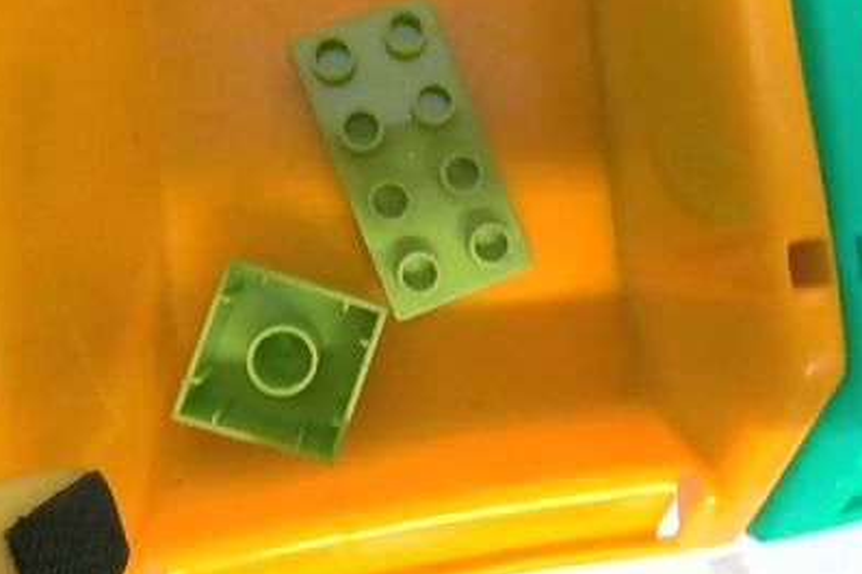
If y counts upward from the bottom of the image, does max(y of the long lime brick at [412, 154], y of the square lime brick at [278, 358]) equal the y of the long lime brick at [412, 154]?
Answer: yes
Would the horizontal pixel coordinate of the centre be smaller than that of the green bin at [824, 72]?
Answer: yes
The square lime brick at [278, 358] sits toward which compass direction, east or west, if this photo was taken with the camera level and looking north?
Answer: west
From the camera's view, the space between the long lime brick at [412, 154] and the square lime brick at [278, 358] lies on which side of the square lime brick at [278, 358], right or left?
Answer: right
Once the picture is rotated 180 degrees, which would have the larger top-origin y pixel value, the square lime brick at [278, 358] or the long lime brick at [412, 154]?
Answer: the long lime brick
